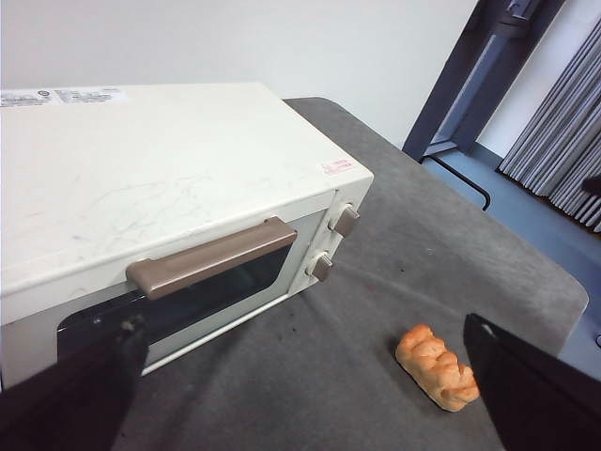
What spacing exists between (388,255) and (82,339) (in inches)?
19.97

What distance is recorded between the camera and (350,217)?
458 mm

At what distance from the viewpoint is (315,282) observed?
22.10 inches

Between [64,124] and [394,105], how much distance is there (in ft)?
4.16

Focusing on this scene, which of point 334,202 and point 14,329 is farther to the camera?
point 334,202

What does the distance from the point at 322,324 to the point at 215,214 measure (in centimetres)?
27.8

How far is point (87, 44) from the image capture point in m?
0.64

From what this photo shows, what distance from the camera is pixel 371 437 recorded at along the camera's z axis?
45.3 centimetres

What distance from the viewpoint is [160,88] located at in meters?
0.44

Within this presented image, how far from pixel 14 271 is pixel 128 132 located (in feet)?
0.55

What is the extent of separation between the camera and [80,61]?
2.143 feet

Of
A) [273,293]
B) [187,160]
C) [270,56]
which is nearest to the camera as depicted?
[187,160]

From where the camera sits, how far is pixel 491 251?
83.8cm

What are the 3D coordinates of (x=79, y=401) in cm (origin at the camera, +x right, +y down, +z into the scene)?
(-4.8, 3.7, 8.9)

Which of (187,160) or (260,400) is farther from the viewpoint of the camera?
(260,400)

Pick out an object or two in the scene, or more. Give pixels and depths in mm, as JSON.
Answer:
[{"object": "lumpy golden-brown bread", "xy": [436, 366], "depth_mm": 499}, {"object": "oven", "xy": [170, 179], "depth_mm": 334}]

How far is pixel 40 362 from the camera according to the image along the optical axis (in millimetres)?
283

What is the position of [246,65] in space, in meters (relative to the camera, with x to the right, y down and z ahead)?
(-0.128, -0.337, 0.896)
